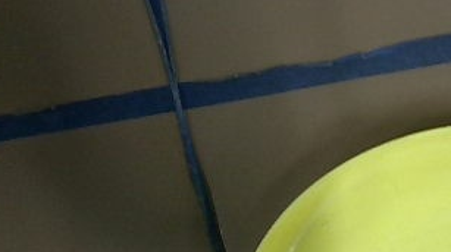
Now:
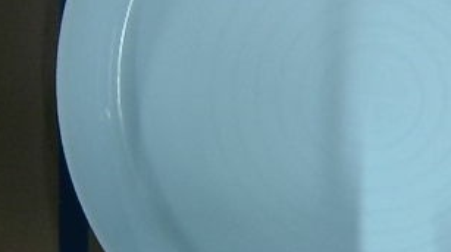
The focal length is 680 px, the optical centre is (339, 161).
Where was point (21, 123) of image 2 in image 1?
out of view
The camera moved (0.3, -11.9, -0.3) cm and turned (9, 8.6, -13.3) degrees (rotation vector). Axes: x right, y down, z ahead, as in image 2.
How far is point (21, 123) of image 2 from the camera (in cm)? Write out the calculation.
Match in image 1: out of view, so can't triangulate
Estimated depth ≈ 22.8 cm
